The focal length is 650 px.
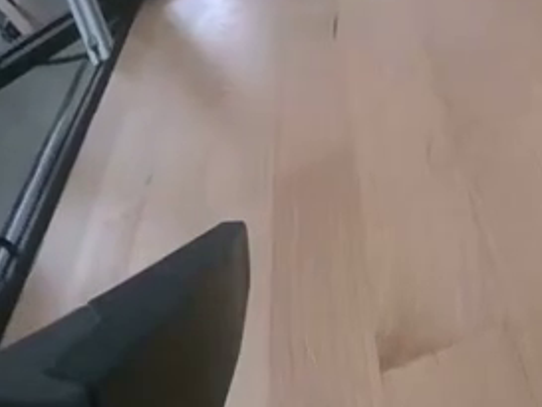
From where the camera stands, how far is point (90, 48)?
2.112 ft

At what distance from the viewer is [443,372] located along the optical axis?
0.675ft

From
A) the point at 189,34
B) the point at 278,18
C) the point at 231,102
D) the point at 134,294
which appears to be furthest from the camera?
the point at 189,34

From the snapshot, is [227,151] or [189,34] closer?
[227,151]

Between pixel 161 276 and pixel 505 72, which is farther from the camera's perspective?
pixel 505 72

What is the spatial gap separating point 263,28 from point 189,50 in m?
0.083

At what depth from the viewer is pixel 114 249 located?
0.394m

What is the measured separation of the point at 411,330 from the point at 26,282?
11.31 inches

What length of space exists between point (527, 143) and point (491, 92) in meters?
0.042

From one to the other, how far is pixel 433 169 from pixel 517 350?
101 millimetres

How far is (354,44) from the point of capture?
385mm

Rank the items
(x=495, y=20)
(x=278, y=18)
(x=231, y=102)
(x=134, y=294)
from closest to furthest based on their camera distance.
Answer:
1. (x=134, y=294)
2. (x=495, y=20)
3. (x=231, y=102)
4. (x=278, y=18)

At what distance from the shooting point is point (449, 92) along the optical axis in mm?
302

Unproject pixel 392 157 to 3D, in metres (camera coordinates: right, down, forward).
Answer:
(0.057, -0.022, 0.298)

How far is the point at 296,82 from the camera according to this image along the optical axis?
39.5cm

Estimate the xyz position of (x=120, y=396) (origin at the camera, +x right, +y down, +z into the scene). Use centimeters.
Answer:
(-1.4, 1.8, 6.5)

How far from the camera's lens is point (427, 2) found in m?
0.365

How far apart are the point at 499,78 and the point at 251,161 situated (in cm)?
14.6

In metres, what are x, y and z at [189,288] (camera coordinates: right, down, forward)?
(-0.009, 0.010, 0.081)

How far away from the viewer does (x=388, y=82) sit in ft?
1.103

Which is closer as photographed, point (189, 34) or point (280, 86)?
point (280, 86)

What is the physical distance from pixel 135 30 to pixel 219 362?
623 millimetres

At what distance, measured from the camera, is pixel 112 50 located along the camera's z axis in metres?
0.655
